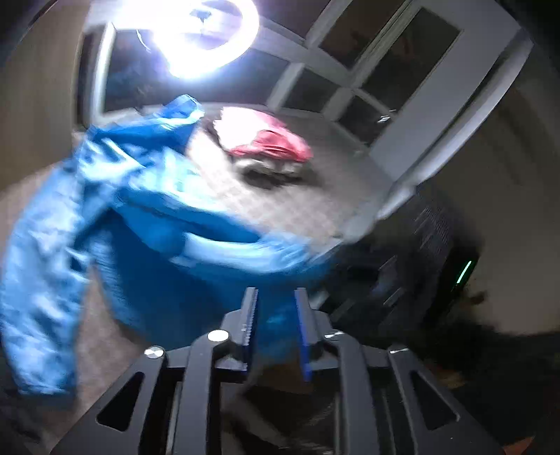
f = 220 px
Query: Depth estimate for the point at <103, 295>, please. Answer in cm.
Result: 27.4 centimetres.
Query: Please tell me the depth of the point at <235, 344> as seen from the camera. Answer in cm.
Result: 7.2 centimetres.
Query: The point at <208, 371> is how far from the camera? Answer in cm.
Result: 5.7 centimetres.
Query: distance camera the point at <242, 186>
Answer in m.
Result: 0.631 metres.
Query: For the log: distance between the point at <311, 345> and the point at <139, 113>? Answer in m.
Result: 0.886 metres.
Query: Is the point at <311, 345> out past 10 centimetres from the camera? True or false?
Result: False.
